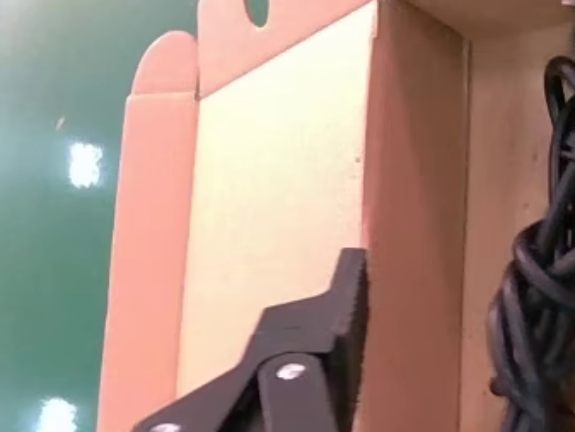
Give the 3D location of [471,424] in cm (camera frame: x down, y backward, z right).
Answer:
(7.9, -27.0, 6.9)

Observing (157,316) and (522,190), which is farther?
(157,316)

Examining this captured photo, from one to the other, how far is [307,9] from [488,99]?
84 mm

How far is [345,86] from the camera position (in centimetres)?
28.5

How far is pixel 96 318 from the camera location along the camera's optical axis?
45.1 cm

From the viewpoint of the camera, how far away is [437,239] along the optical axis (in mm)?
277

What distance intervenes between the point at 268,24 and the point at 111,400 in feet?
0.69

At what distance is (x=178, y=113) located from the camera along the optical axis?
1.354ft

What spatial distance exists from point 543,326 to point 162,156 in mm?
244

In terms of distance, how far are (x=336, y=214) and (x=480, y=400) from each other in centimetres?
8.9

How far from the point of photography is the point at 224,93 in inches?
15.03

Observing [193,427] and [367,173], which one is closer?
[193,427]

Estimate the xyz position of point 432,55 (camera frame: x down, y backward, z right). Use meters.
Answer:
(-0.062, -0.284, 0.056)

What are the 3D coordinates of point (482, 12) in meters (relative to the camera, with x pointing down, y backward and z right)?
(-0.075, -0.270, 0.072)

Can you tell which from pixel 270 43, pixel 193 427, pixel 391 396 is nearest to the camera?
pixel 193 427

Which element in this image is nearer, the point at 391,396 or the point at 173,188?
the point at 391,396

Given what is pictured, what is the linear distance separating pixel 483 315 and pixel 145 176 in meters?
0.21

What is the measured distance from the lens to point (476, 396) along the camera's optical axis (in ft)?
0.89

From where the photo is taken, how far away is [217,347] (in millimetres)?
364

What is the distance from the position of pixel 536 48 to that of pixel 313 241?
115 millimetres

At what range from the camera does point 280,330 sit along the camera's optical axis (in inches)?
5.28

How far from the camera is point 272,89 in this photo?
342 mm

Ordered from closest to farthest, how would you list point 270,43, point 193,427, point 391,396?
point 193,427 → point 391,396 → point 270,43
